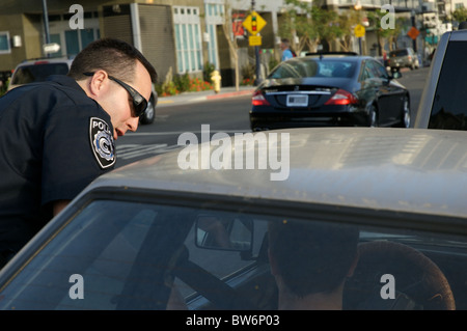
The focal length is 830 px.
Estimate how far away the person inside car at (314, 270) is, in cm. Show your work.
Endpoints: (268, 258), (358, 258)
Actual size ≈ 20.9 cm
Size in the image = 358 - 268 = 90 px
Depth = focal length · actual size / size in the image = 830 · 20.9 / 90 = 192.7 cm
